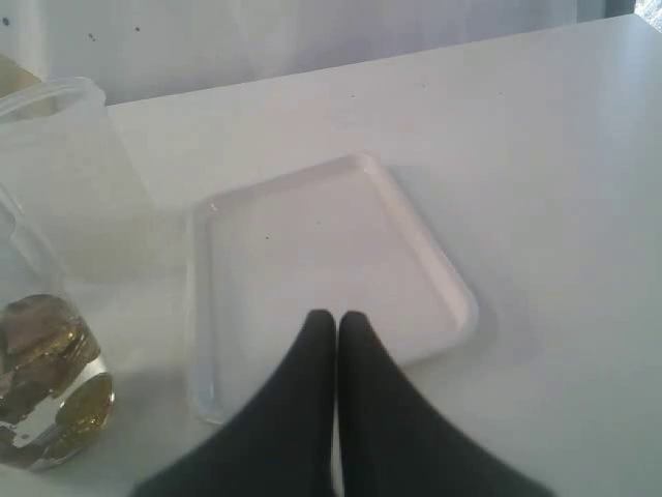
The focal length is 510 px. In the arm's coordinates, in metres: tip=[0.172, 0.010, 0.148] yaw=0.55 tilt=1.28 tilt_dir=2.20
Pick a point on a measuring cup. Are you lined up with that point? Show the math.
Measuring cup: pixel (47, 389)
Where the gripper would land if lowered straight down: below the picture
Error right in the picture ≈ -0.192 m
Error up in the picture ≈ 0.099 m
Picture right, in the arm's axes = (cos(yaw), sin(yaw)) = (cos(0.55), sin(0.55)) = (0.853, 0.523)
Picture up, in the arm's axes = (-sin(yaw), cos(yaw)) = (-0.523, 0.853)
Move = error right · picture right + error up · picture up = -0.192 · (0.853, 0.523) + 0.099 · (-0.523, 0.853) = (-0.216, -0.016) m
Target = tip + move = (0.172, 0.010) + (-0.216, -0.016) = (-0.044, -0.006) m
Length of the move = √((-0.216)² + (-0.016)²) = 0.217 m
Lined up (within 0.02 m)? 0.217 ≥ 0.02, so no
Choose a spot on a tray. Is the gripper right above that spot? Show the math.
Tray: pixel (309, 238)
Where the gripper would land if lowered straight down: below the picture
Error right in the picture ≈ -0.056 m
Error up in the picture ≈ 0.256 m
Picture right, in the arm's axes = (cos(yaw), sin(yaw)) = (cos(0.55), sin(0.55)) = (0.853, 0.523)
Picture up, in the arm's axes = (-sin(yaw), cos(yaw)) = (-0.523, 0.853)
Move = error right · picture right + error up · picture up = -0.056 · (0.853, 0.523) + 0.256 · (-0.523, 0.853) = (-0.182, 0.189) m
Target = tip + move = (0.172, 0.010) + (-0.182, 0.189) = (-0.010, 0.199) m
Length of the move = √((-0.182)² + 0.189²) = 0.262 m
Lined up (within 0.02 m)? 0.262 ≥ 0.02, so no
